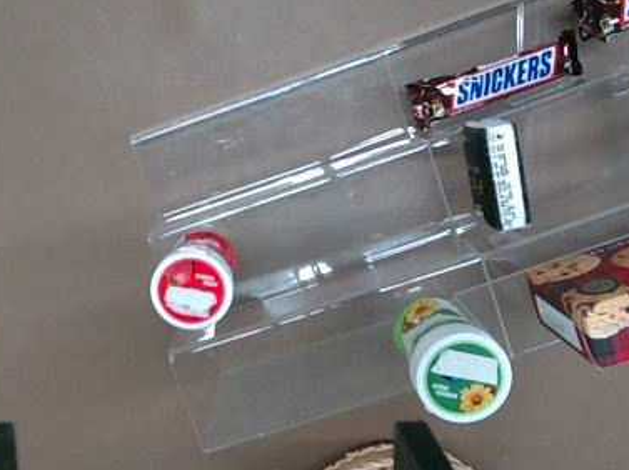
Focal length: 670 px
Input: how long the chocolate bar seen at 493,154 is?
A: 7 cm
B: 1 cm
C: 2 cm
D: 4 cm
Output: A
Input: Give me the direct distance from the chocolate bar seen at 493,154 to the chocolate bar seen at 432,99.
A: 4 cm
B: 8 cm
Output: B
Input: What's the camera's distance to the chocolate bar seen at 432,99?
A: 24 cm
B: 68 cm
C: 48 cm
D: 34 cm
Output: C
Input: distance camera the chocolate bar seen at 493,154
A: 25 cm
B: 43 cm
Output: B
